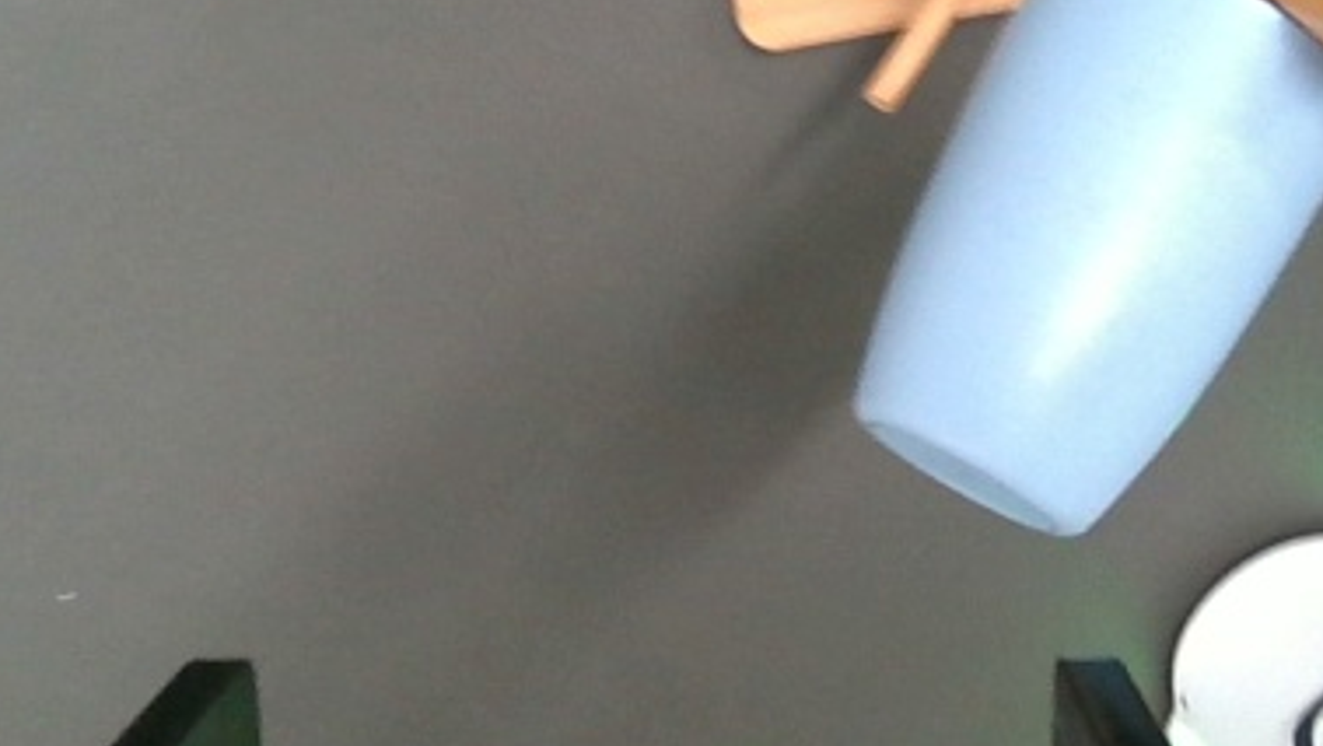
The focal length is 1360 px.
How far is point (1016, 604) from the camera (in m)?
0.699
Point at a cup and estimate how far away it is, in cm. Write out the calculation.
Location: (1156, 134)
Opposite edges: (947, 148), (1245, 324)
Size in pixels = √((1245 − 947)² + (324 − 148)²) = 346 px
Physical size ≈ 7.0 cm
Depth = focal length × physical size ÷ size in pixels = 1360 × 7.0 ÷ 346 = 27.5 cm
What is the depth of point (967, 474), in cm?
27.0
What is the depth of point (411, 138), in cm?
56.5
